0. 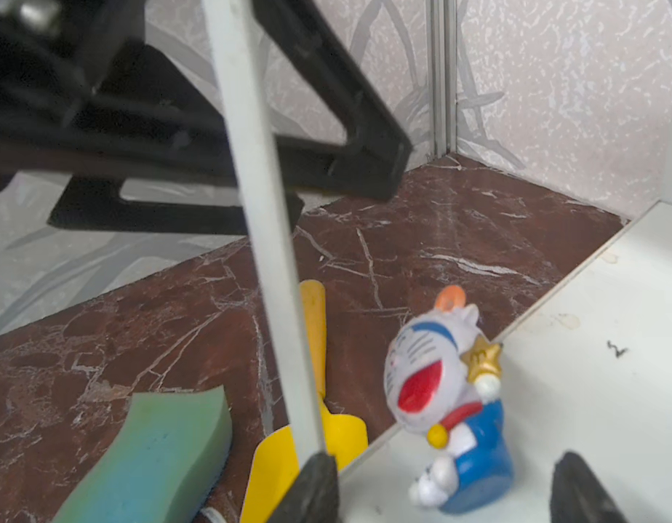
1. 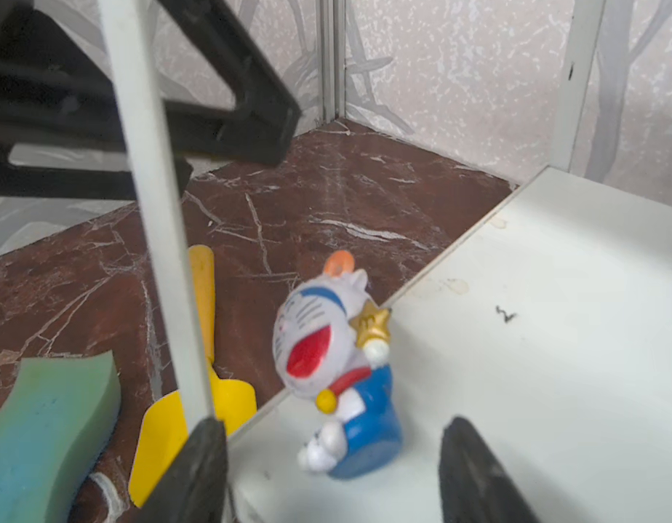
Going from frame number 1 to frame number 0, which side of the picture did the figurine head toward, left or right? right
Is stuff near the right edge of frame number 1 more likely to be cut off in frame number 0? yes
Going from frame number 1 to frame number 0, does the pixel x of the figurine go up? yes
